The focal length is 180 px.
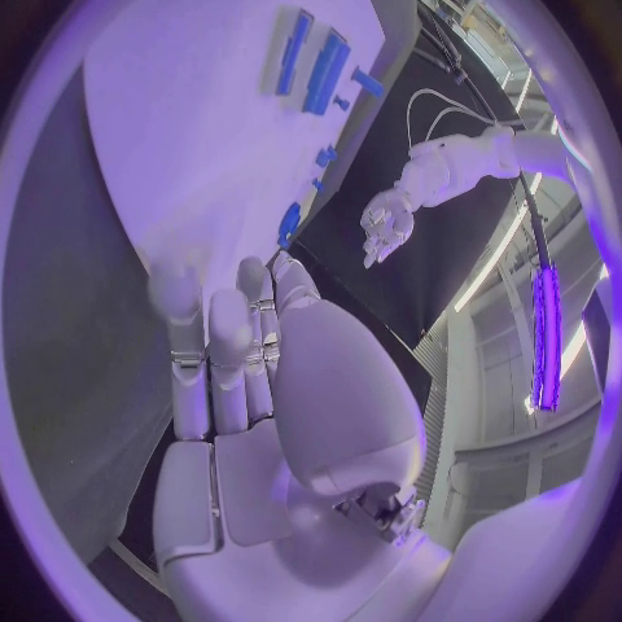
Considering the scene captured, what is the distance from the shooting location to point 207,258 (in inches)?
6.10

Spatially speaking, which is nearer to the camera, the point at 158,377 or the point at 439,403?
the point at 158,377

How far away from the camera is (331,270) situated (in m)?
1.13

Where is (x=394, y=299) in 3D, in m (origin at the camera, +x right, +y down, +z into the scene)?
(0.609, -0.059, 1.104)

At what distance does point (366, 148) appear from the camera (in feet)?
1.93

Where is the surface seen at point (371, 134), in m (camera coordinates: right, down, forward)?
(0.267, -0.571, 0.541)

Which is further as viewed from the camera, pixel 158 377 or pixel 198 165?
pixel 158 377

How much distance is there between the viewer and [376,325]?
1114 millimetres

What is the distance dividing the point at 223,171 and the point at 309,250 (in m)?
1.01

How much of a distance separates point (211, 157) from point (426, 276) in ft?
3.94

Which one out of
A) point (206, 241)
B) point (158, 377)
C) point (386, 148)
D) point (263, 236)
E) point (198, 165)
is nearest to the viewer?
point (198, 165)

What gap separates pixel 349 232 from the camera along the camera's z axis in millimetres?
937

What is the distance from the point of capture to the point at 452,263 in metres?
0.83

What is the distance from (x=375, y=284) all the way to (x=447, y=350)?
125.1cm

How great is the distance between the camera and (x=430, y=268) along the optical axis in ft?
2.98

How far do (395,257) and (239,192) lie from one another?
1019 mm

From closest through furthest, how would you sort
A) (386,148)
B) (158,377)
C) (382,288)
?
(158,377) < (386,148) < (382,288)

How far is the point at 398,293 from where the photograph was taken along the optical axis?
42.29 inches

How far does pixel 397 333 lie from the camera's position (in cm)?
123.6

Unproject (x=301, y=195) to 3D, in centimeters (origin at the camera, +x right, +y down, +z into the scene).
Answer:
(-0.7, -18.1, 31.5)

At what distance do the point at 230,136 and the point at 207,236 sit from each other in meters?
0.07

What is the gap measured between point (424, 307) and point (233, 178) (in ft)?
4.25

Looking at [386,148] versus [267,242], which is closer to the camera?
[267,242]
